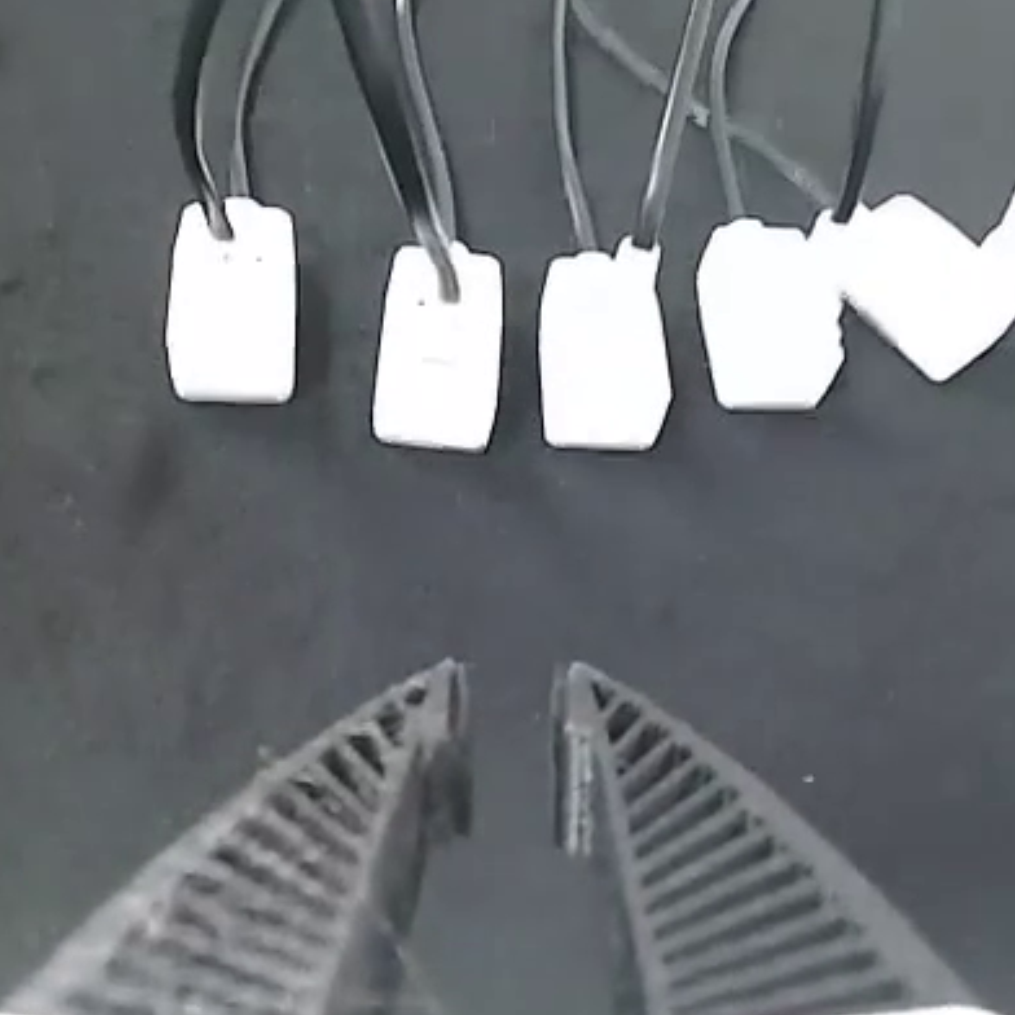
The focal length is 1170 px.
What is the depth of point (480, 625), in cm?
27.1
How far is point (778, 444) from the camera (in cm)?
30.0
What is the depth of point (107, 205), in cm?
30.3
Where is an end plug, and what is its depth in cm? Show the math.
Location: (930, 280)
Endpoints: (945, 218), (964, 369)
Apparent size = √((964 − 945)² + (369 − 218)²) = 152 px
True size ≈ 4.3 cm
Distance = focal length × true size ÷ apparent size = 1170 × 4.3 ÷ 152 = 33.1 cm
